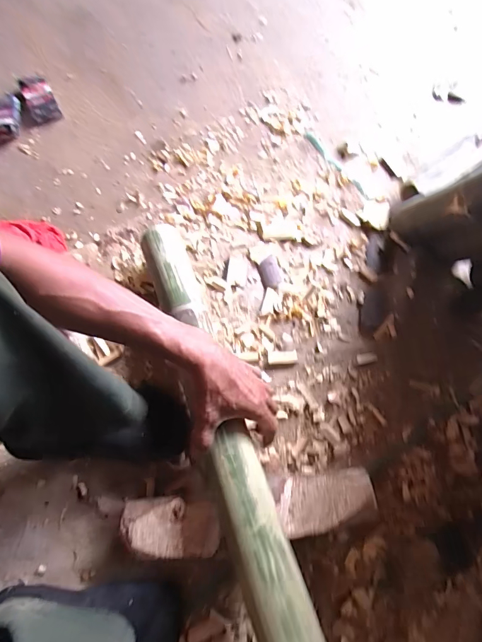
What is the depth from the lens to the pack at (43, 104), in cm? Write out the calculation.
Edge pixels: (28, 77), (49, 123)
Actual size across the line of sight ≈ 10.8 cm
Size in pixels = √((49 − 28)² + (123 − 77)²) = 51 px
Focal length ≈ 390 px
Depth = focal length × actual size / size in pixels = 390 × 10.8 / 51 = 82.6 cm
